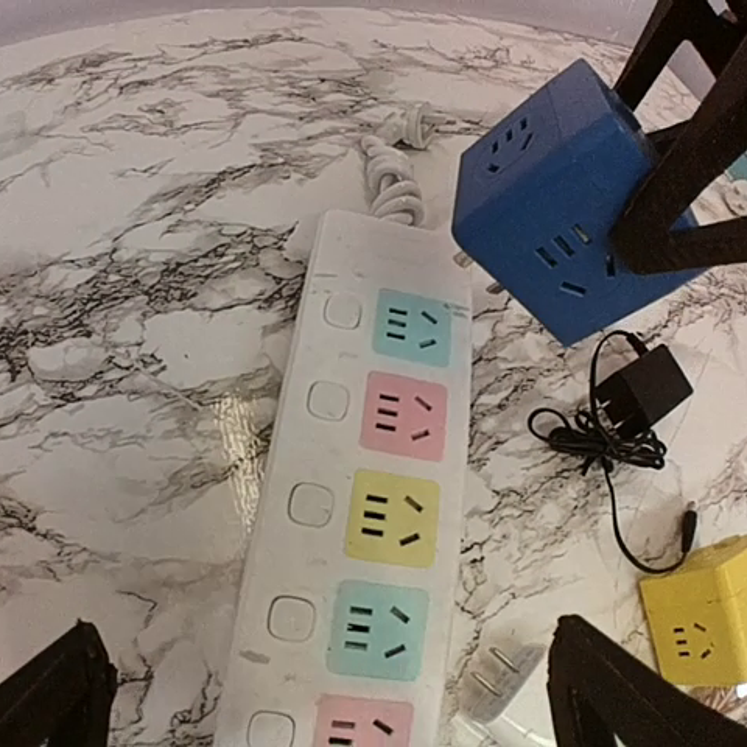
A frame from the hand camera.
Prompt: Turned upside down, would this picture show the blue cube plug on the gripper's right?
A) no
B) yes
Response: A)

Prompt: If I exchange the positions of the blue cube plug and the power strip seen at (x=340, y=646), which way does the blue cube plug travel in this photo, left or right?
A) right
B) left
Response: B)

